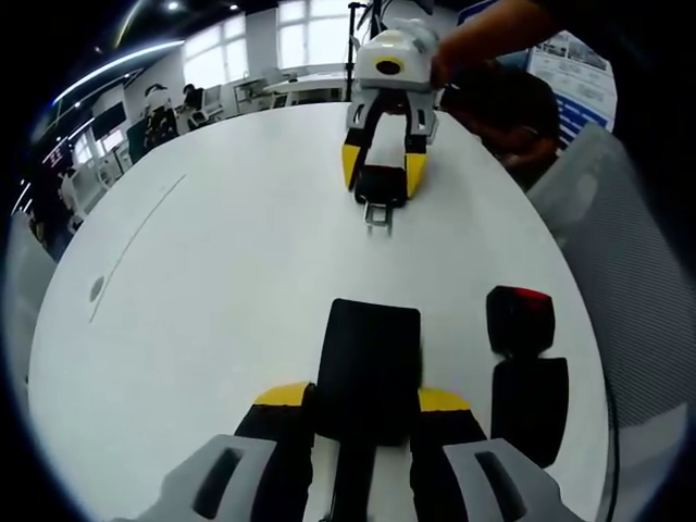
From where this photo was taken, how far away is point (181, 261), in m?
About 0.183 metres from the camera.
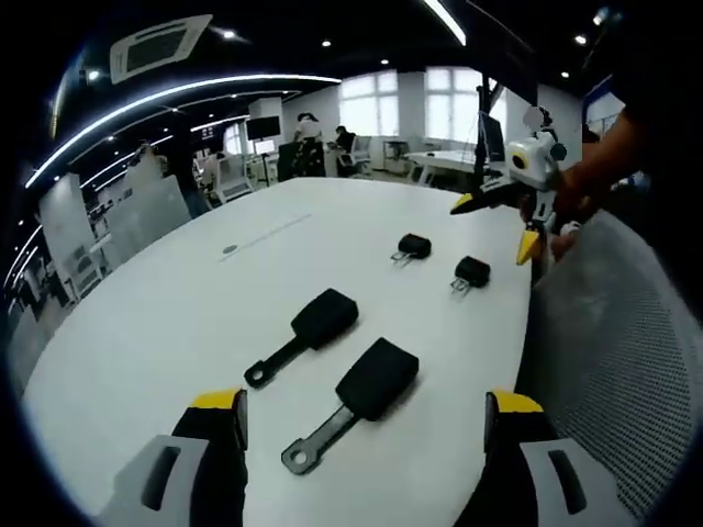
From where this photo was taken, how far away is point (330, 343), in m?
About 0.255 metres from the camera.
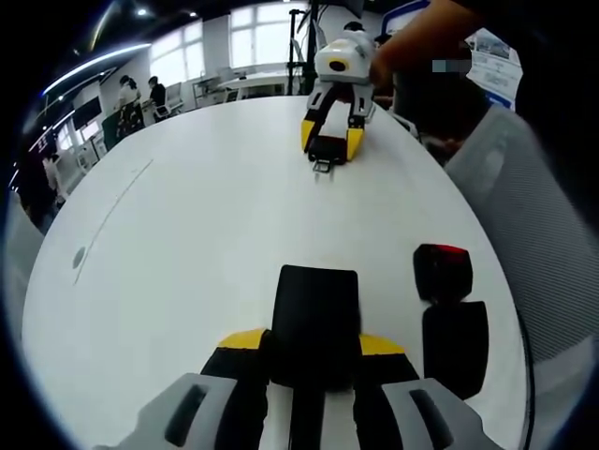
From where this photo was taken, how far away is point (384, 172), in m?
About 0.250 metres from the camera.
